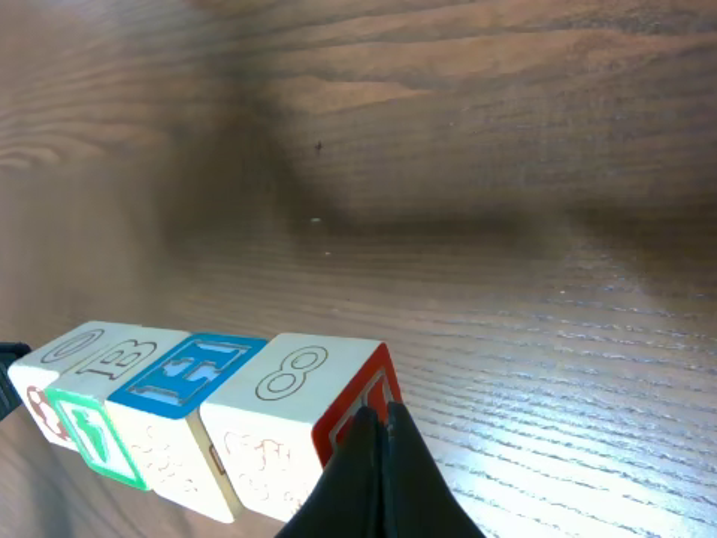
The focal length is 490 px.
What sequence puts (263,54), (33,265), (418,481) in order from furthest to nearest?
(33,265) → (263,54) → (418,481)

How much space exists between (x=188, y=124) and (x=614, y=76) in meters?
0.23

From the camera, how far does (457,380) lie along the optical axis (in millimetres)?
184

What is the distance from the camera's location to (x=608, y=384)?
0.15 m

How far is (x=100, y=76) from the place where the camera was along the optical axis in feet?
1.21

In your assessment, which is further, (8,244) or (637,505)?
(8,244)

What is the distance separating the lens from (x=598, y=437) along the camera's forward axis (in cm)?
15.4

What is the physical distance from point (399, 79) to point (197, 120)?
14.2 centimetres

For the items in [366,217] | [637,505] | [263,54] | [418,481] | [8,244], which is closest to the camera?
[418,481]

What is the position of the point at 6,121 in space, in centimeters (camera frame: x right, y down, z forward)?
(-34.7, -14.5, 48.1)

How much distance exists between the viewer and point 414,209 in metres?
0.20

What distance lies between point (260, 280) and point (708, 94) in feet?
0.65

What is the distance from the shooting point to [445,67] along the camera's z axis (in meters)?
0.19

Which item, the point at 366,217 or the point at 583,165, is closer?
the point at 583,165

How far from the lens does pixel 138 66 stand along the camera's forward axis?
335 millimetres

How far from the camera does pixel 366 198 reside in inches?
8.41

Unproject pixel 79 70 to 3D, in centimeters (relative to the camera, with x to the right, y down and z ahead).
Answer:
(-22.3, -15.9, 38.9)

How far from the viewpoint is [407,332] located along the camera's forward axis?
0.20 meters

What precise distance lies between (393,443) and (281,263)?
177 mm

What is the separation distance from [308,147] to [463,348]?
122 millimetres

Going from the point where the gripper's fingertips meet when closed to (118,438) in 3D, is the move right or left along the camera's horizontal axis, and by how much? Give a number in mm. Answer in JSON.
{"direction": "left", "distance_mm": 60}

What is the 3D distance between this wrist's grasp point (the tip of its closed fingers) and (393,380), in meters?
0.02

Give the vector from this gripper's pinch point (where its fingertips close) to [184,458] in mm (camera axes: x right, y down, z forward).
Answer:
(-40, 7, 12)

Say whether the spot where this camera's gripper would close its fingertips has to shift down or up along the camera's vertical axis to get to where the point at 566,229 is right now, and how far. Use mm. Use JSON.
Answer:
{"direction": "up", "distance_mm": 48}

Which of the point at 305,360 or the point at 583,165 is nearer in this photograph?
the point at 305,360

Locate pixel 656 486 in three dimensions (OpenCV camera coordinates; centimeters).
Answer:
(9.1, 6.6, 14.4)

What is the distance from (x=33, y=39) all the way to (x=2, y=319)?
26.2 centimetres
